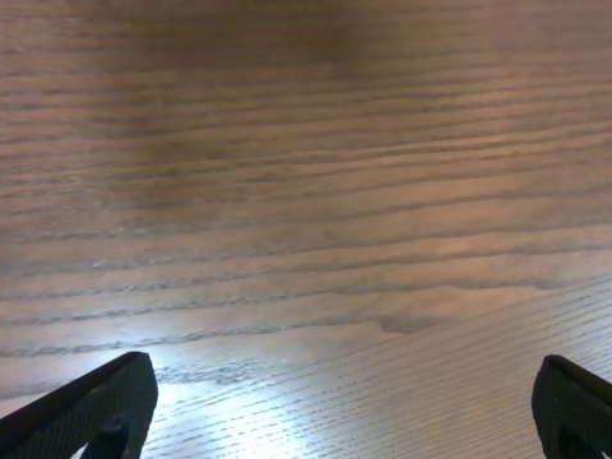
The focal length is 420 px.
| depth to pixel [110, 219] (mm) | 171 |
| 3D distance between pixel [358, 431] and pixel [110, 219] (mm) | 153 |
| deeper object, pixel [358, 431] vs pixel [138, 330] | pixel [358, 431] |
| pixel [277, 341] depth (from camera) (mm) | 192 |
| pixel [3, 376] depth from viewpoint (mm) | 170 |
